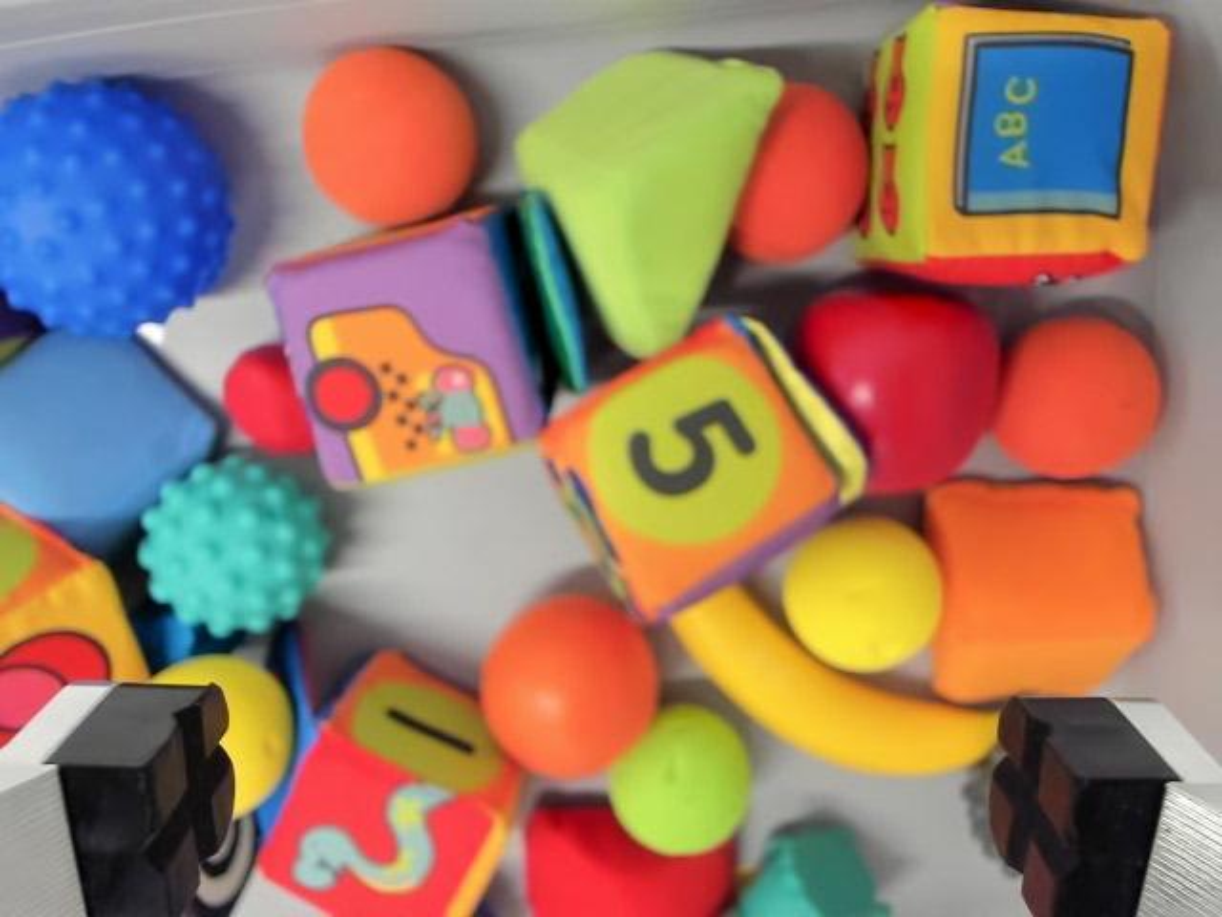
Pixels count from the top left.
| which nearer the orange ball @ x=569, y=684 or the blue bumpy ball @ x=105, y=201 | The blue bumpy ball |
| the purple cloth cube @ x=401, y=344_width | 8 cm |
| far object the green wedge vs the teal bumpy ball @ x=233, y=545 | The teal bumpy ball |
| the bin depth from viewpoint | 42 cm |
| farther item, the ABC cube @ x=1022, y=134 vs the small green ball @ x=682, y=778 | The small green ball |
